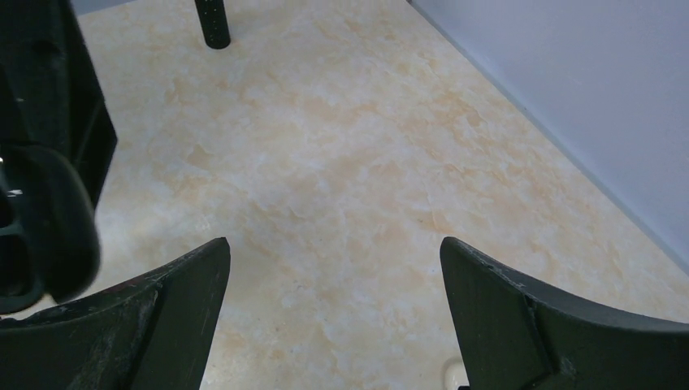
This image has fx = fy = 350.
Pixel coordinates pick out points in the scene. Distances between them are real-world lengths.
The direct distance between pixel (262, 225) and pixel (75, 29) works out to 30 cm.
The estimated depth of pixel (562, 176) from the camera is 51 cm.
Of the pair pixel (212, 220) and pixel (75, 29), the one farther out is pixel (212, 220).
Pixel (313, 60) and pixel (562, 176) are 42 cm apart.
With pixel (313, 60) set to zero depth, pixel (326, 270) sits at -14 cm.
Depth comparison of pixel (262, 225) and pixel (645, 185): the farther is pixel (645, 185).
